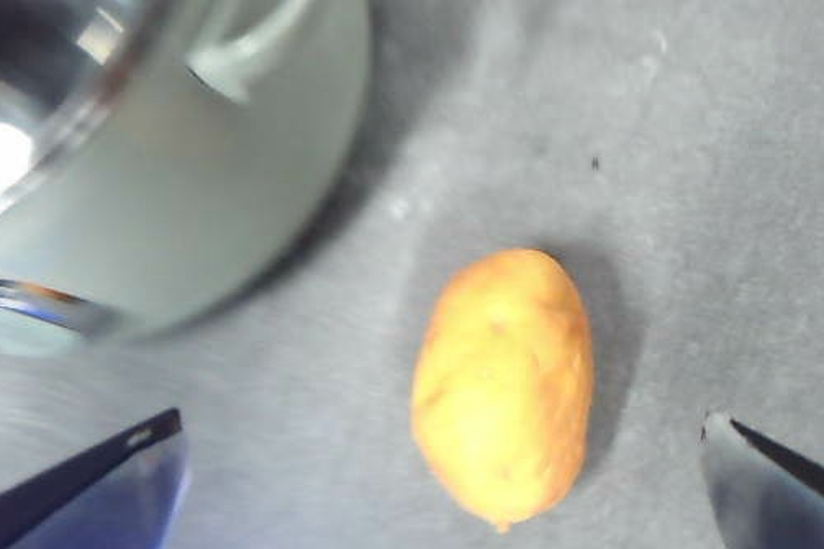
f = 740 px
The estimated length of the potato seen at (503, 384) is ninety-four millimetres.
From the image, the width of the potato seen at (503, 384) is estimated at sixty-two millimetres.
